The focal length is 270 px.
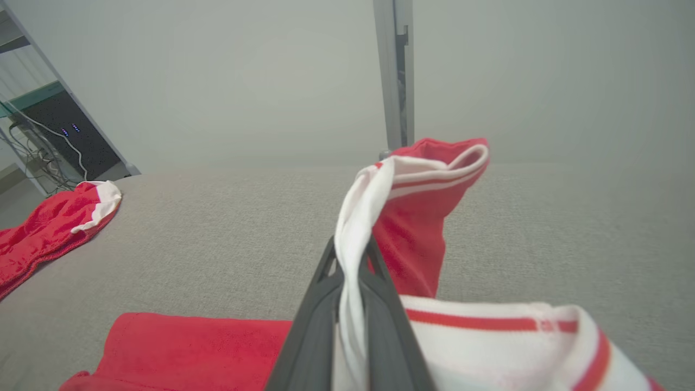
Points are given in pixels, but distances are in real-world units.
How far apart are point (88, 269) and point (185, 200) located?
15.1 centimetres

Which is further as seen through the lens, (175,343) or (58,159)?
(58,159)

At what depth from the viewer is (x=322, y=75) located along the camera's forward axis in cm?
59.4

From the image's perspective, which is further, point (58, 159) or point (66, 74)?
point (58, 159)

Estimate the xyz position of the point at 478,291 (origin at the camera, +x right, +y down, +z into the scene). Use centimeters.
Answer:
(11.1, 6.2, 22.3)

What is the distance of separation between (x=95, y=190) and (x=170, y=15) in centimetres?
42.0

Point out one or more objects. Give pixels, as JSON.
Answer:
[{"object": "white band", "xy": [358, 227]}]

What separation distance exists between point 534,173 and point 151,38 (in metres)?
0.852

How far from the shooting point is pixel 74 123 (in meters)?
1.487

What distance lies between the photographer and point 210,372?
0.200m

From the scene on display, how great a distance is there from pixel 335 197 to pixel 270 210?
0.088 m

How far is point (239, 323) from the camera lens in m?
0.225

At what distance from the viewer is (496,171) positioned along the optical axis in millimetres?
352

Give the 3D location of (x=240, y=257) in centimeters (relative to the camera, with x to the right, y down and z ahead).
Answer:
(-11.8, 4.5, 29.8)

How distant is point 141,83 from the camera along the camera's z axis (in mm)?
718

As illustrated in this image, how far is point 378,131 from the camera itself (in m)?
0.656

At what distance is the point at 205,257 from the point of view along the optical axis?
30.9 centimetres
